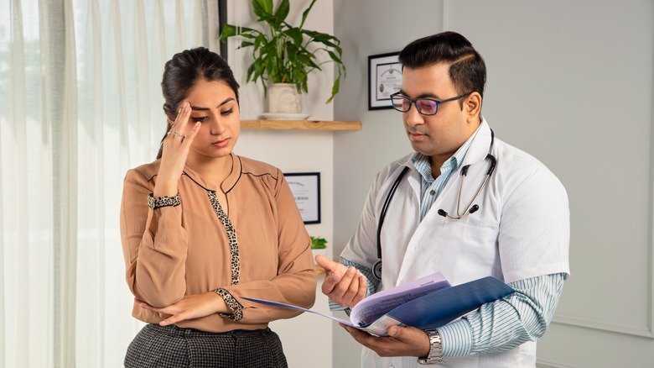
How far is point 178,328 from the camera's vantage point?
190 cm

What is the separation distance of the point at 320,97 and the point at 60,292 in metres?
1.70

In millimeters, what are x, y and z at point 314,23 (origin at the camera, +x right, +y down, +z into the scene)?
(-70, -862, 3945)

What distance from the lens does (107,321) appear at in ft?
10.8

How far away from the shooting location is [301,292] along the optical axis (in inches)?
78.1

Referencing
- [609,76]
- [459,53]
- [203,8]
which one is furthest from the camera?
[203,8]

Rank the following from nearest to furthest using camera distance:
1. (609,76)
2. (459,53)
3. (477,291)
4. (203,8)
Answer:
(477,291) < (459,53) < (609,76) < (203,8)

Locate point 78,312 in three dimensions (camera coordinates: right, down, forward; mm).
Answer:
(-1082, 560, 3182)

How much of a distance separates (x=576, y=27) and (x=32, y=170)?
2308 mm

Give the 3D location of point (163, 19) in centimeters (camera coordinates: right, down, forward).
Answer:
(-76, -77, 341)

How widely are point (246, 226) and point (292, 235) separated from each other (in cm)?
15

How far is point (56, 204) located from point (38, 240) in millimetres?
171

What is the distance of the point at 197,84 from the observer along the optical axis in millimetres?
1927

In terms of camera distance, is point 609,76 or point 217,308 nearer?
point 217,308

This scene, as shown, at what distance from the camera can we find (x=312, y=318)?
3.99 m

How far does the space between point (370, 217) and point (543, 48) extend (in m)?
1.42

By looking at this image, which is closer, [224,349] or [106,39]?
[224,349]

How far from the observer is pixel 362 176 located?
3916mm

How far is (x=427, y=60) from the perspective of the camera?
6.08 ft

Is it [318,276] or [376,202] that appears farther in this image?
[318,276]

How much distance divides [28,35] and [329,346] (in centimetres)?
222

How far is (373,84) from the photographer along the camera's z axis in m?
3.81

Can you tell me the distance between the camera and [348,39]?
3.96 meters
